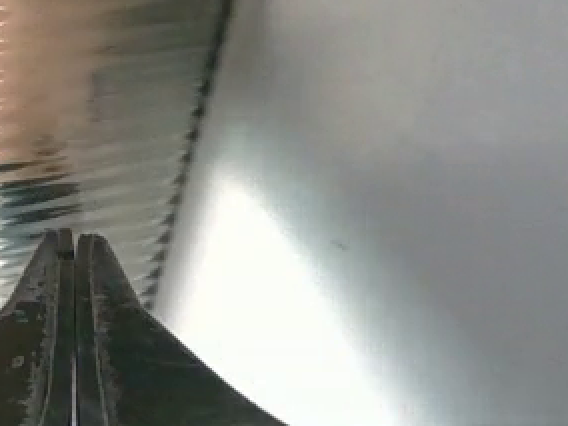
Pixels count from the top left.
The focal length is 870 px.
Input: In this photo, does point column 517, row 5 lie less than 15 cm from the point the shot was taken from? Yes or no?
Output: yes
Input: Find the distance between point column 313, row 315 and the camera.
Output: 15 cm
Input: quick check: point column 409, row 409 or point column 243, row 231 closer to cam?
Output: point column 409, row 409
